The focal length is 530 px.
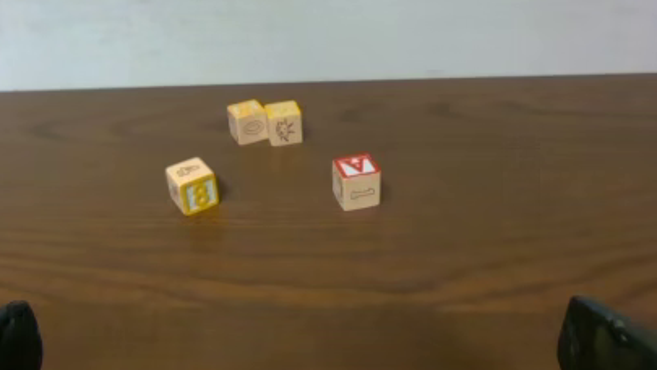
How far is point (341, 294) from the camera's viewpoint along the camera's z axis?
33.6 centimetres

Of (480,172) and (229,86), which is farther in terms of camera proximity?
(229,86)

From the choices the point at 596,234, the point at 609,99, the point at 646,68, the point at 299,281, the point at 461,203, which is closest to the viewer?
the point at 299,281

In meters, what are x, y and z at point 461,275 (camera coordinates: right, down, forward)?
(0.084, 0.057, 0.348)

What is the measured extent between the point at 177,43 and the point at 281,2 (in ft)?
0.427

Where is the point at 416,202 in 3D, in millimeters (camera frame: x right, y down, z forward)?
(66, 13, 413)

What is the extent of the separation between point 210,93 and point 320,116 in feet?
0.474

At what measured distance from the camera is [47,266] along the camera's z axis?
0.360m

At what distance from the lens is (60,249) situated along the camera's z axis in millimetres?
377

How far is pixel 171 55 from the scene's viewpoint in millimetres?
594

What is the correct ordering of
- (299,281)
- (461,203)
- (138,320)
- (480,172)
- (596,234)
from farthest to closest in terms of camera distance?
1. (480,172)
2. (461,203)
3. (596,234)
4. (299,281)
5. (138,320)

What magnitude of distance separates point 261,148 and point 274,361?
0.765 ft

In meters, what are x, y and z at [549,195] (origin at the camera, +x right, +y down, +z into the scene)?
(0.167, 0.007, 0.414)

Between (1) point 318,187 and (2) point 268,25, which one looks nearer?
(1) point 318,187

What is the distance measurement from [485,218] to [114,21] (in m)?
0.451

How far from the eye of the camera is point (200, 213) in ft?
1.337

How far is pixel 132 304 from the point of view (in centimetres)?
33.2

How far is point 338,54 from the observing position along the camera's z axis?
0.588m

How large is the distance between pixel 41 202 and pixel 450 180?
33.9 centimetres

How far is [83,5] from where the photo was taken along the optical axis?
0.563m

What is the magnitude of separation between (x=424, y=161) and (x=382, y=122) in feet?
0.255

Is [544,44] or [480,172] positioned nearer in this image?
[480,172]

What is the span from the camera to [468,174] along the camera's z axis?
1.452ft
